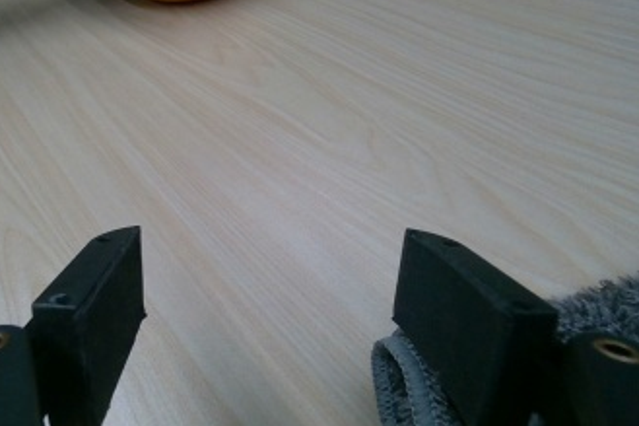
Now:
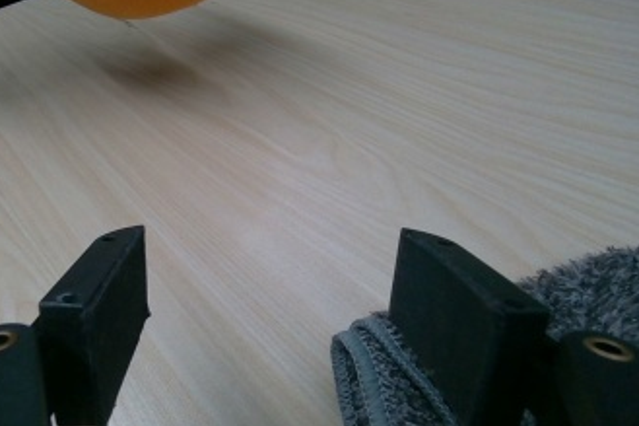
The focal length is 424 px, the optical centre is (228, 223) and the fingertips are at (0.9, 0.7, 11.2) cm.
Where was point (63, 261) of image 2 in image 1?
[80, 243]
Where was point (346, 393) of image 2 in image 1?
[388, 404]
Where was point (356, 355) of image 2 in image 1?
[405, 365]
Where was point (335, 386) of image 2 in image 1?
[374, 394]
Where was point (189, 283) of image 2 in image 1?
[215, 273]
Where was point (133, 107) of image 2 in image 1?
[155, 83]
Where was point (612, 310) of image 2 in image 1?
out of view
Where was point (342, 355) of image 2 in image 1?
[384, 362]
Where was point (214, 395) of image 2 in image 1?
[242, 396]
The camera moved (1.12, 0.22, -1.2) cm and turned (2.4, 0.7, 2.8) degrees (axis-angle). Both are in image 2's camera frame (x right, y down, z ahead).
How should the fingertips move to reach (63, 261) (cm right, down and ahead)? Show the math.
Match in image 1: (80, 243)
Lens distortion: small, but the parallax is too slight for a reliable depth
Depth ≈ 20.8 cm
Right of the camera = (x - centre x) * depth / focal length = (63 - 228) * 20.8 / 424 = -8.1 cm
Down from the camera = (y - centre y) * depth / focal length = (261 - 223) * 20.8 / 424 = 1.9 cm
Offset = (right, down, depth) - fingertips = (-8.1, 1.9, 20.8) - (0.9, 0.7, 11.2) = (-9.0, 1.2, 9.6) cm
Between the fingers? no
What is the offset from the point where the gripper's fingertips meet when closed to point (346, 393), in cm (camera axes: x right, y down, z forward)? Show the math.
Match in image 1: (388, 404)
Lens distortion: small
With the camera's turn undone = (388, 404) rotated by (-2.4, -0.7, -2.8) degrees = (394, 416)
Shift in x = 394 - 346 = 48 px
Pixels from centre = 394 - 228 = 166 px
Depth = (focal length * move right - pixels from centre * move ahead) / shift = (424 * 1.12 - 166 * (-1.2)) / 48 = (474.88 - (-199.2)) / 48 = 674.08 / 48 = 14.0 cm
Right of the camera = (x - centre x) * depth / focal length = (346 - 228) * 14.0 / 424 = 3.9 cm
Down from the camera = (y - centre y) * depth / focal length = (393 - 223) * 14.0 / 424 = 5.6 cm
Offset = (right, down, depth) - fingertips = (3.9, 5.6, 14.0) - (0.9, 0.7, 11.2) = (3.0, 4.9, 2.8) cm
Between the fingers? no
